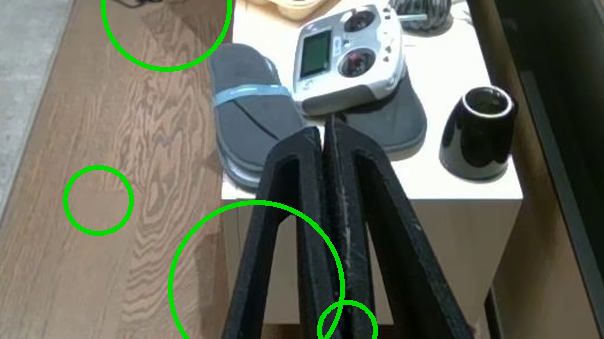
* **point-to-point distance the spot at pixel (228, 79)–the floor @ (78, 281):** 52 cm
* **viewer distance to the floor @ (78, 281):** 129 cm
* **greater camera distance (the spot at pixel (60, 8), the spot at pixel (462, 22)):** The spot at pixel (60, 8)
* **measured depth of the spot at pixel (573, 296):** 92 cm
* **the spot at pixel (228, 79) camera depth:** 100 cm
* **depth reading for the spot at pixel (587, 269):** 88 cm
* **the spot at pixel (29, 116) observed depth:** 157 cm
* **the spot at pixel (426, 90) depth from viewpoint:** 106 cm
